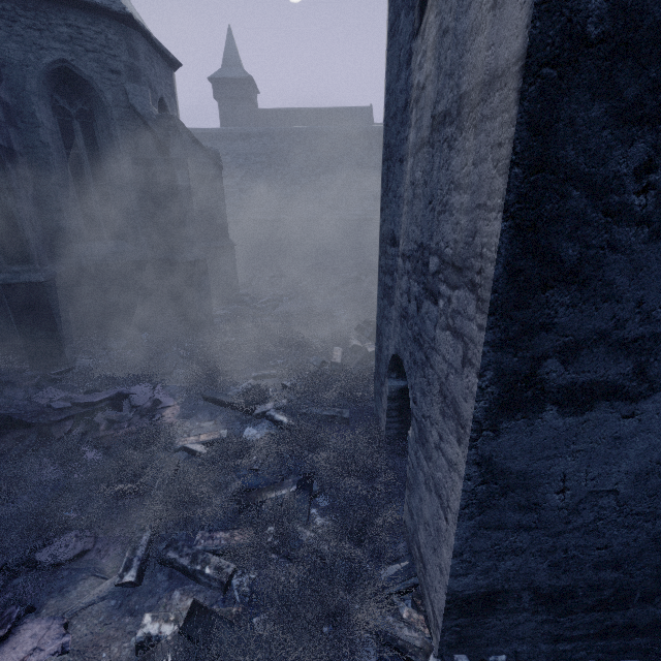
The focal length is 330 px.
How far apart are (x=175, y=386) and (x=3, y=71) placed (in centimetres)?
683

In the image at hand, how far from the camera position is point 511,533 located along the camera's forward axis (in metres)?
2.23

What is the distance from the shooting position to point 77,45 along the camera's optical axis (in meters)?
6.87

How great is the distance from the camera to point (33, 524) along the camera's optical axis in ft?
12.3

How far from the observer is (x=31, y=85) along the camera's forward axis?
658 cm

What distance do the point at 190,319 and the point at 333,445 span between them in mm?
6012

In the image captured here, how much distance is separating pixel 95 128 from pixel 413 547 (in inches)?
407

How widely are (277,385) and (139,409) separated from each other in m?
2.55

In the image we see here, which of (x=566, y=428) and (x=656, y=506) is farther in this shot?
(x=656, y=506)

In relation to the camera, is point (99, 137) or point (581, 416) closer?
point (581, 416)

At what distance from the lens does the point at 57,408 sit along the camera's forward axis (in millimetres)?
5336

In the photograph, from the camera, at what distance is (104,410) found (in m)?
5.90

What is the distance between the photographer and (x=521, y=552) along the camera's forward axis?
2.29 meters

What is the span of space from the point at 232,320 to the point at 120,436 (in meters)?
5.71

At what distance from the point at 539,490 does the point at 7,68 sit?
10.5 metres

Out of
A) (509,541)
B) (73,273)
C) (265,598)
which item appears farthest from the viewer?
(73,273)

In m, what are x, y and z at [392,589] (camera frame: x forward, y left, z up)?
(2.98, -0.56, -2.33)

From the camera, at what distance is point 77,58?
6918 mm

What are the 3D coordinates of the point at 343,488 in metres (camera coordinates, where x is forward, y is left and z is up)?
(4.11, -0.16, -1.96)

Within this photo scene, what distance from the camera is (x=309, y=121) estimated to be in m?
34.5

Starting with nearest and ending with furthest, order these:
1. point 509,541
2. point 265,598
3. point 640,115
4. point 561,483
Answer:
point 640,115, point 561,483, point 509,541, point 265,598

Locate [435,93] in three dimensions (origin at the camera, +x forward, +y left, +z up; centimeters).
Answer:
(241, -76, 173)
